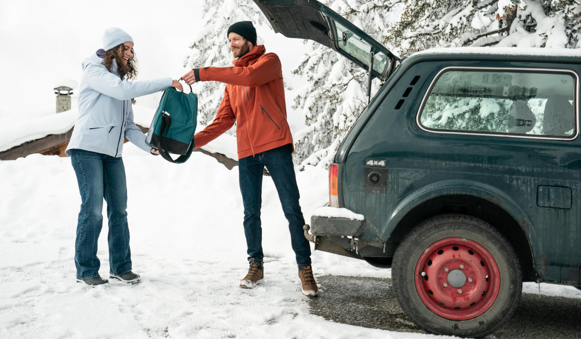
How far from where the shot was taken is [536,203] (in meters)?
2.94

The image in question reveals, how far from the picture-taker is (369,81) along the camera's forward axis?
12.9ft

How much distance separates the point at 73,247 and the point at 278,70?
352cm

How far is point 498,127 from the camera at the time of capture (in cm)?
306

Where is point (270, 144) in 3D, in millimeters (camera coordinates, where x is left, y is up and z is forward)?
(169, 216, 3908)

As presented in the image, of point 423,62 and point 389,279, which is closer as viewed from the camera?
point 423,62

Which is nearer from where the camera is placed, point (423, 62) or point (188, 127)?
point (423, 62)

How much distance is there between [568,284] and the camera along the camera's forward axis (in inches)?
116

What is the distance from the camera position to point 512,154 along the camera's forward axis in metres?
2.97

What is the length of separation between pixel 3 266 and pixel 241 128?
8.90 ft

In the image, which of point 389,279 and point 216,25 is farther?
point 216,25

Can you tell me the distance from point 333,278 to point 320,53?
13.2m

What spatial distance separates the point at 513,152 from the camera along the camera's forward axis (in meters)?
2.97

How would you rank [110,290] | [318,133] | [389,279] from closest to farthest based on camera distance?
[110,290]
[389,279]
[318,133]

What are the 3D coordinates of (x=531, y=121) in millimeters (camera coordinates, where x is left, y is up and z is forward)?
(-1585, 318, 3044)

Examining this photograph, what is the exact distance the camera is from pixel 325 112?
16.6m

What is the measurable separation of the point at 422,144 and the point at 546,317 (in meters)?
1.80

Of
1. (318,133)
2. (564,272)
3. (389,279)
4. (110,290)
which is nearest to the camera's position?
(564,272)

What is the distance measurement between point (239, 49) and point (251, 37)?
165 mm

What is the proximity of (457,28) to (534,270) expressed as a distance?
7.91m

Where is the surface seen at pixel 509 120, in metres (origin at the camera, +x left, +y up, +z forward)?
(-1.45, 0.33, 3.06)

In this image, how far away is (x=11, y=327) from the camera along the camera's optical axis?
287 cm

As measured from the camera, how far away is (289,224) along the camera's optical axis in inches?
160
